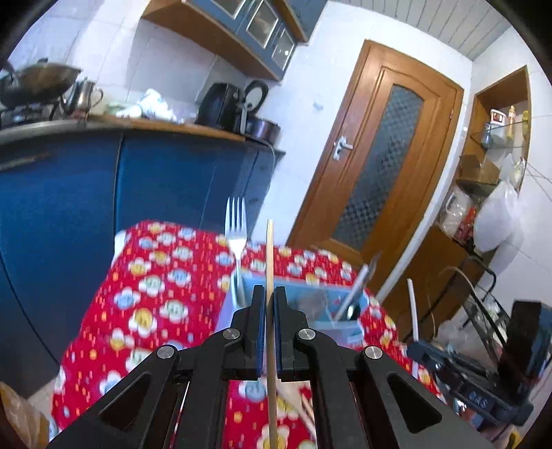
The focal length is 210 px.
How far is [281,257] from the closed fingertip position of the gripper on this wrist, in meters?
0.381

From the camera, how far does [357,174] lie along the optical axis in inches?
52.53

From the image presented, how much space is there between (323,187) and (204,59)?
3.903 feet

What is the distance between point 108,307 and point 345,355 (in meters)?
0.296

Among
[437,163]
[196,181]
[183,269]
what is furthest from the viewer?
[437,163]

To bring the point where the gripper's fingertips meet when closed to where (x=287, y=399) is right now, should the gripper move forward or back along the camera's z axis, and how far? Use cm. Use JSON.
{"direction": "forward", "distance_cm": 6.6}

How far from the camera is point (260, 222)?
1725mm

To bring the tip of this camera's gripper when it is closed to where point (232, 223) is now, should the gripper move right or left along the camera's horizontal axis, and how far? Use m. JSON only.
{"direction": "left", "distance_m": 0.043}

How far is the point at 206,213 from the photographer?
0.984m

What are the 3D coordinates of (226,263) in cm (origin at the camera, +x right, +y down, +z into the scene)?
(-8.8, 5.3, 41.4)

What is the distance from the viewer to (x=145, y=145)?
0.480 metres

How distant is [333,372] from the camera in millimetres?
59

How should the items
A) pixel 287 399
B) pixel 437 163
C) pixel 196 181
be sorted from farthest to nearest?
pixel 437 163 → pixel 196 181 → pixel 287 399

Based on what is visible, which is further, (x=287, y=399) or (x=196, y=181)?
(x=196, y=181)

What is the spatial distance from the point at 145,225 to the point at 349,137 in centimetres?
134.8

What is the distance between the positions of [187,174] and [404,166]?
135.0 cm

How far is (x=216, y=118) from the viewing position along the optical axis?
0.976 m

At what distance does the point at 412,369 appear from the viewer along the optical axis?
0.922 ft

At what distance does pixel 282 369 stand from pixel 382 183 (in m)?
1.516

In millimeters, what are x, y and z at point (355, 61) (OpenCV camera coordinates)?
(618, -1280, 1077)

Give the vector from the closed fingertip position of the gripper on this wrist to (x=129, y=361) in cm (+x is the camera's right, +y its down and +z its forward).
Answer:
(-15.9, 10.6, 3.9)

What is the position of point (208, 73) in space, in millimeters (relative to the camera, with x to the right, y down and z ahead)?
(-397, -1036, 1022)

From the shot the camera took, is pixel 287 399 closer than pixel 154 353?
No

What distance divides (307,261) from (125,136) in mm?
576

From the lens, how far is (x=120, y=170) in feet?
1.453

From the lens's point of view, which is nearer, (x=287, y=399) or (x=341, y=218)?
(x=287, y=399)

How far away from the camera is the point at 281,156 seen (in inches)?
59.50
